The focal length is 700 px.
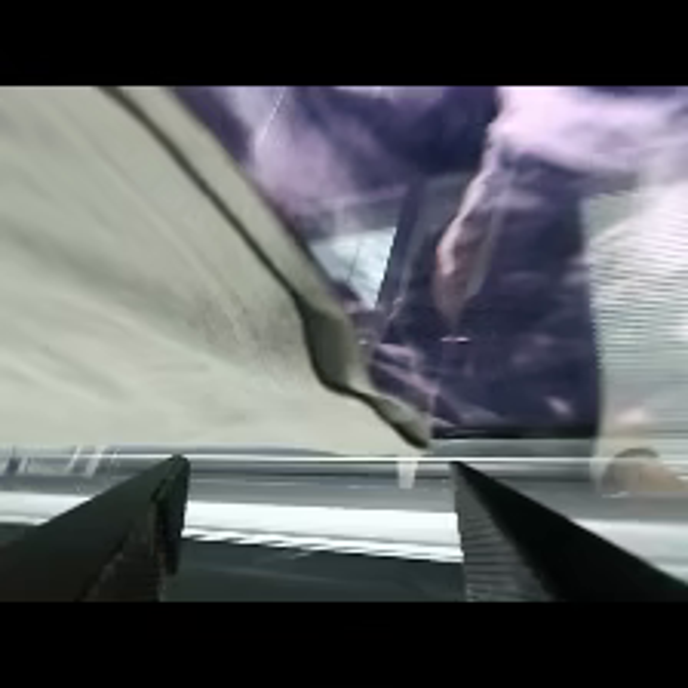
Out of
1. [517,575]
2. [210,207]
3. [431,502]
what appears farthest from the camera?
[431,502]

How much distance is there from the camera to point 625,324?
17.8cm

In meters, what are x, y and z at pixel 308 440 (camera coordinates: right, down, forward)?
(0.004, 0.022, 0.266)

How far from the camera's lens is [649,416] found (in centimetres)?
20.6

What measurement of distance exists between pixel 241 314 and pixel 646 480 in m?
0.14

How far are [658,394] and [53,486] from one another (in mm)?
295

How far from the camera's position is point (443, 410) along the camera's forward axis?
0.23 meters

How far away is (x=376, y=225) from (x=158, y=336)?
0.09m

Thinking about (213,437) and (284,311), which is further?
(213,437)

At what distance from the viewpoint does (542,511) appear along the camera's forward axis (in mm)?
134

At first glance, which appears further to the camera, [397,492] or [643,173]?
[397,492]

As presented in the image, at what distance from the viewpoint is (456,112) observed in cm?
14.3

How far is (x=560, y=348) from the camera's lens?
0.627 feet

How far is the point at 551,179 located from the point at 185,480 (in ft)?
0.34

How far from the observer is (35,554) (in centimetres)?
11.0

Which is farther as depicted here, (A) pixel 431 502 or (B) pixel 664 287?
(A) pixel 431 502

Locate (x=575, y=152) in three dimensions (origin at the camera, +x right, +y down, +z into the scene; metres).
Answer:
(0.056, -0.047, 0.144)

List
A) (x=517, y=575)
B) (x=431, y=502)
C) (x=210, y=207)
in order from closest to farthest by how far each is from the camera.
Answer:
(x=517, y=575), (x=210, y=207), (x=431, y=502)

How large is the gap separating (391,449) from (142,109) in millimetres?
147

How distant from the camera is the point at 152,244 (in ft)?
0.64

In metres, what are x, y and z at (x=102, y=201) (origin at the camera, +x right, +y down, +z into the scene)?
(-0.052, -0.048, 0.187)

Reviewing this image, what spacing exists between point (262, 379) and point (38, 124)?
0.10 m

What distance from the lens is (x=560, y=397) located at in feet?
0.69
